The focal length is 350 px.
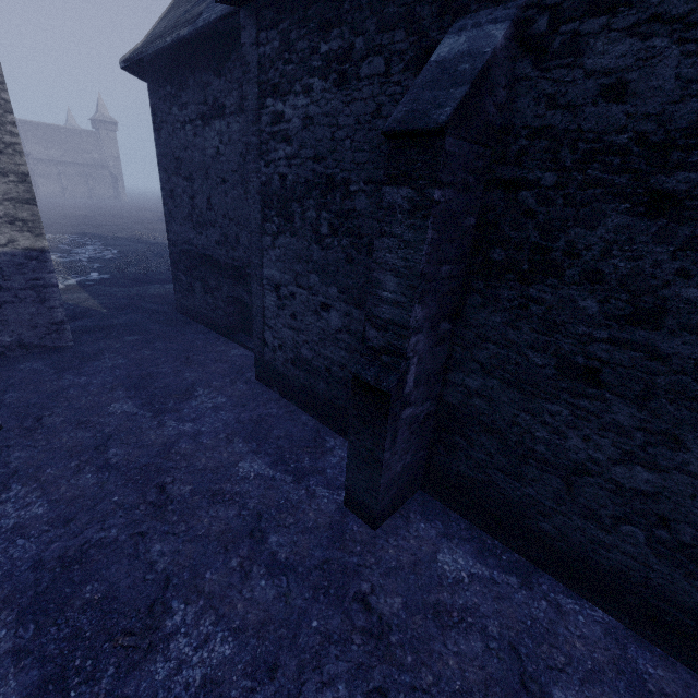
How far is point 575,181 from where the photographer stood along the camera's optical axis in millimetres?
3240

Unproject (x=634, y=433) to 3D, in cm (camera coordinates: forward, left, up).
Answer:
(340, -278, -82)

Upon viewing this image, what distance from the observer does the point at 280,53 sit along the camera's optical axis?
5348 mm

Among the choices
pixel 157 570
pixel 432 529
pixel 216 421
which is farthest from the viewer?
pixel 216 421

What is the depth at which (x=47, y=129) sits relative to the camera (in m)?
67.1

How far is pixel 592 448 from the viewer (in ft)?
12.1

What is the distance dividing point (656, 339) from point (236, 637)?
16.2ft

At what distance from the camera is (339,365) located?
6172mm

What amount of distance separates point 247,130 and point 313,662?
25.5 feet

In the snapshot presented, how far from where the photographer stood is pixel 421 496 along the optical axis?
5.42 meters

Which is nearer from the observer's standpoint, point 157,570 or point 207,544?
point 157,570

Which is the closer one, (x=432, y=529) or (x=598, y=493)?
(x=598, y=493)

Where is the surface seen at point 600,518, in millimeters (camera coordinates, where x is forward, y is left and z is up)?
(3805, -2741, -1849)

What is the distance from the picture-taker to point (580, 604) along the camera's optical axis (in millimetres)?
4082

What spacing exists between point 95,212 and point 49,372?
171ft

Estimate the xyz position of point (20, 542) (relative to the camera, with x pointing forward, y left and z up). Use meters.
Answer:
(4.30, 4.05, -2.38)

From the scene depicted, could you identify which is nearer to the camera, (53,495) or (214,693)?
(214,693)

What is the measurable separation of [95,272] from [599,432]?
20.6 meters

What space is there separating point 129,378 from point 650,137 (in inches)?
372

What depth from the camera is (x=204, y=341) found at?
33.7ft

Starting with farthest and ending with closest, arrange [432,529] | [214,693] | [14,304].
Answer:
[14,304]
[432,529]
[214,693]

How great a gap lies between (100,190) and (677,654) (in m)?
96.5

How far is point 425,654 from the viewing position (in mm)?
3523
